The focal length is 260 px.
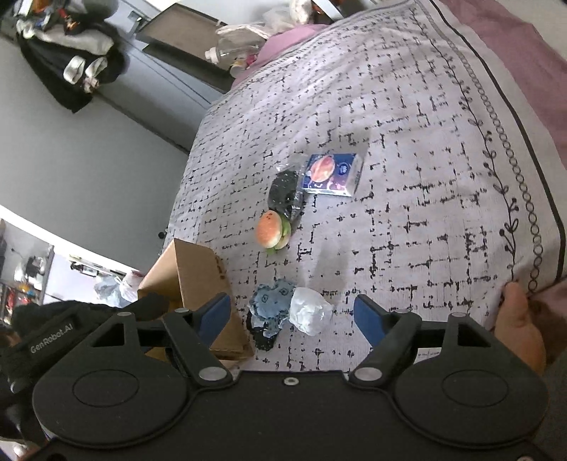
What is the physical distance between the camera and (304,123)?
411 millimetres

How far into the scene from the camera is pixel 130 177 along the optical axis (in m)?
1.408

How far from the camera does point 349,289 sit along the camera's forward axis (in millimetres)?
268

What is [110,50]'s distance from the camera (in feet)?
2.858

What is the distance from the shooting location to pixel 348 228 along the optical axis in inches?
11.64

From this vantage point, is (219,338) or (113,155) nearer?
(219,338)

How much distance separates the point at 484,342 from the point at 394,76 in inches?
15.59

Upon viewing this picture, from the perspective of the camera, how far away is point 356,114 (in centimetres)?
35.1

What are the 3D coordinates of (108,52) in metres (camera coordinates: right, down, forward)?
(-0.943, -0.935, 0.872)

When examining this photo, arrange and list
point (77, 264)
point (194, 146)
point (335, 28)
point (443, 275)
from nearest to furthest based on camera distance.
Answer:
point (443, 275) → point (335, 28) → point (194, 146) → point (77, 264)

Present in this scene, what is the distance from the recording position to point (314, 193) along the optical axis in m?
0.354

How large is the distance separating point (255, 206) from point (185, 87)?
4.177 feet

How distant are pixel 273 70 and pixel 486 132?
0.556 metres

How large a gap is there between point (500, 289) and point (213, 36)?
1.246 m

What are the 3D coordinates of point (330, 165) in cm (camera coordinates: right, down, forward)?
(4.8, -8.5, 31.8)

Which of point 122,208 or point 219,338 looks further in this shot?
point 122,208

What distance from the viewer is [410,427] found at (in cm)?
3.7
